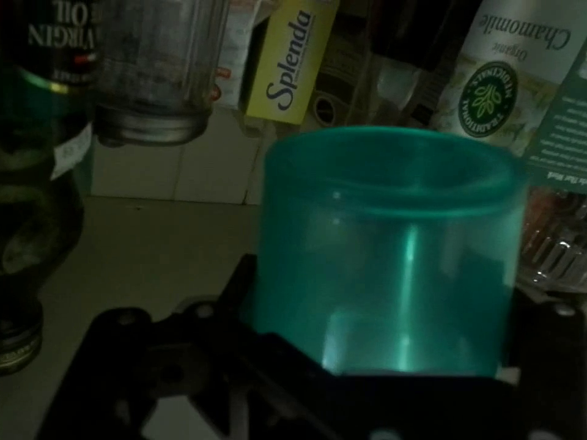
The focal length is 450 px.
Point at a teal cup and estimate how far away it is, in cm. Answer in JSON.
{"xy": [393, 202], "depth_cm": 11.0}
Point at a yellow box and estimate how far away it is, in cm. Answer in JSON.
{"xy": [287, 65], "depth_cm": 32.5}
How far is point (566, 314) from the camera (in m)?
0.115
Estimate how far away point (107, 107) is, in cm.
18.6
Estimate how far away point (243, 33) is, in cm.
24.8
